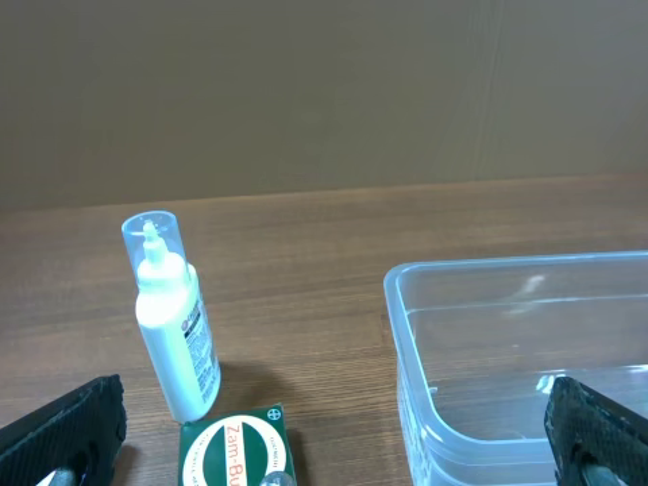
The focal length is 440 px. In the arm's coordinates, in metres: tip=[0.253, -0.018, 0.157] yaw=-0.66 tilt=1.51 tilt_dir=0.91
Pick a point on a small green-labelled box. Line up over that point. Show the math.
Small green-labelled box: at (234, 451)
Where the gripper would land: below the picture
Error right in the picture ≈ -0.061 m
Error up in the picture ≈ 0.087 m
Picture right, in the arm's axes = (cos(yaw), sin(yaw)) = (cos(-0.66), sin(-0.66)) = (0.790, -0.613)
Picture up, in the arm's axes = (-sin(yaw), cos(yaw)) = (0.613, 0.790)
Move = error right × picture right + error up × picture up = -0.061 × (0.790, -0.613) + 0.087 × (0.613, 0.790) = (0.005, 0.106) m
New position = tip + move = (0.253, -0.018) + (0.005, 0.106) = (0.258, 0.088) m
Distance to move = √(0.005² + 0.106²) = 0.106 m
Lined up before moving (within 0.02 m)? 0.106 ≥ 0.02, so no
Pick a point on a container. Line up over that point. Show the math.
Container: at (639, 321)
Where the gripper would land: below the picture
Error right in the picture ≈ 0.207 m
Error up in the picture ≈ 0.171 m
Picture right, in the arm's axes = (cos(yaw), sin(yaw)) = (cos(-0.66), sin(-0.66)) = (0.790, -0.613)
Picture up, in the arm's axes = (-sin(yaw), cos(yaw)) = (0.613, 0.790)
Move = error right × picture right + error up × picture up = 0.207 × (0.790, -0.613) + 0.171 × (0.613, 0.790) = (0.268, 0.008) m
New position = tip + move = (0.253, -0.018) + (0.268, 0.008) = (0.521, -0.010) m
Distance to move = √(0.268² + 0.008²) = 0.268 m
Lined up before moving (within 0.02 m)? 0.268 ≥ 0.02, so no
